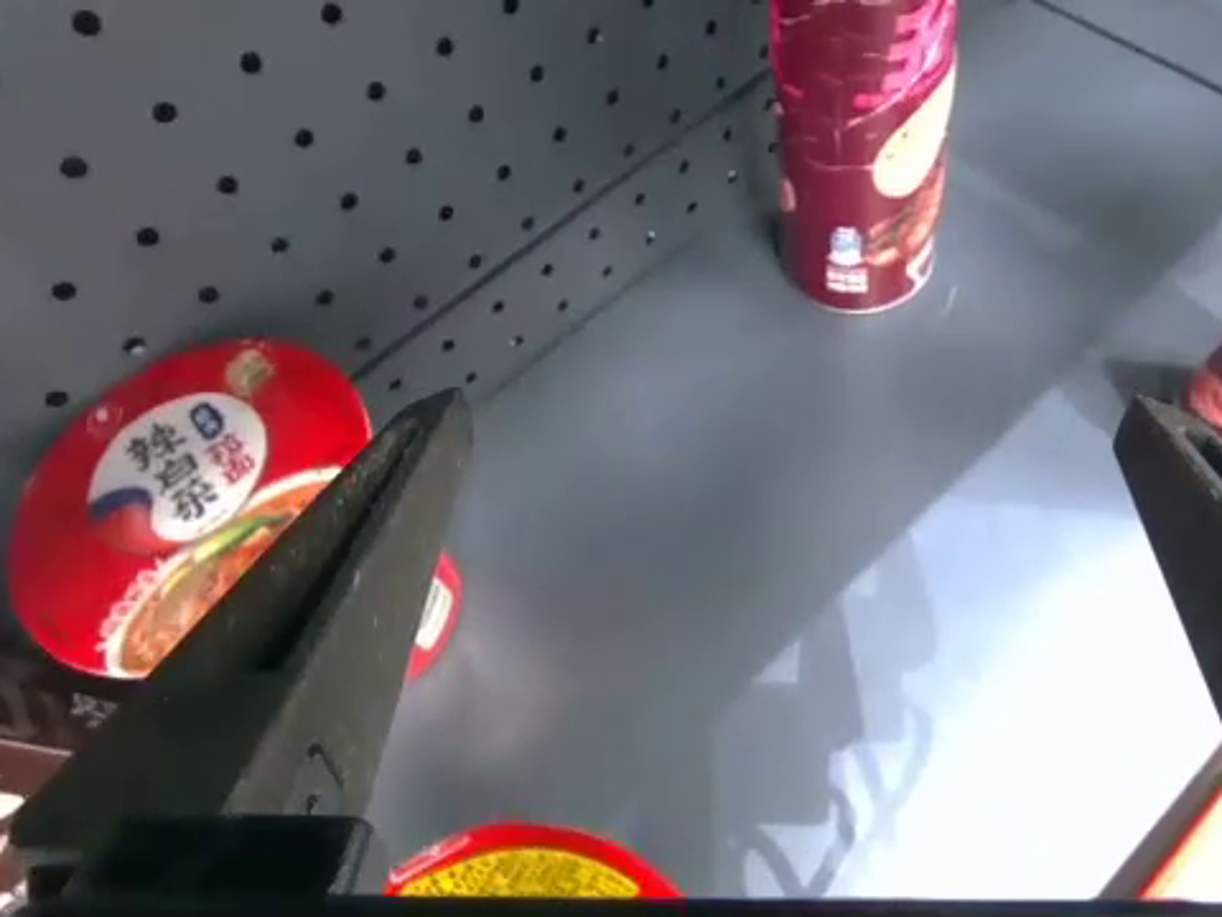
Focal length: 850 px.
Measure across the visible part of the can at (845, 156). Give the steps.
Actual size: about 5.7 cm
Edge pixels: (782, 156), (945, 156)
Size in the image = 945 - 782 = 163 px
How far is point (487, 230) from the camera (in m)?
0.303
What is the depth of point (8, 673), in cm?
25.9
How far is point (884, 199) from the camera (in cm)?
29.9
